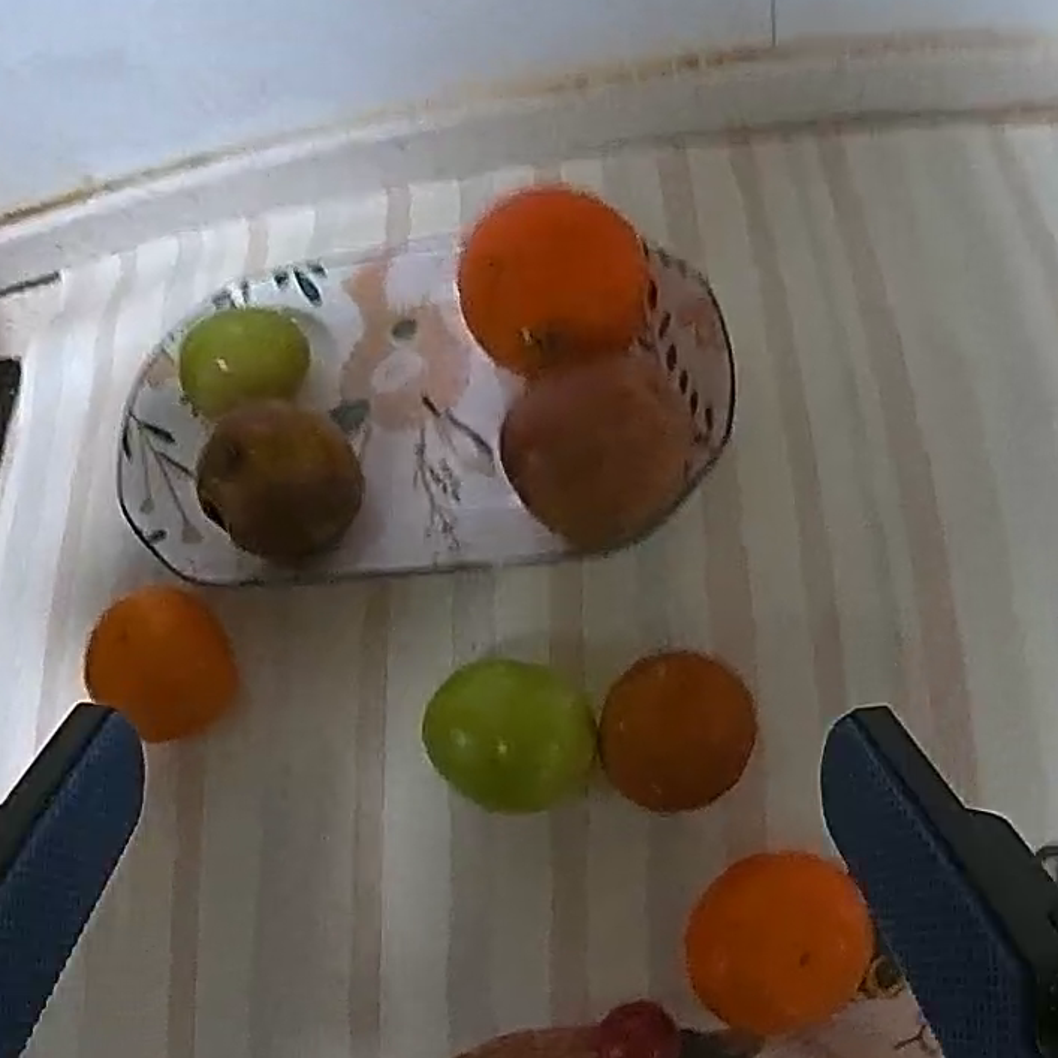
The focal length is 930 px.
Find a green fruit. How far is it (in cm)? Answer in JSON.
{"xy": [505, 731], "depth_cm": 29.2}
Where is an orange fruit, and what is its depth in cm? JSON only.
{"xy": [780, 940], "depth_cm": 24.6}
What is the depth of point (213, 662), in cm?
35.1
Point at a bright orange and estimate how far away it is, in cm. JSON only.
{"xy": [555, 271], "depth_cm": 33.3}
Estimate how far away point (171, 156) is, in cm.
45.5
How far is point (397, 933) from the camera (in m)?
0.32
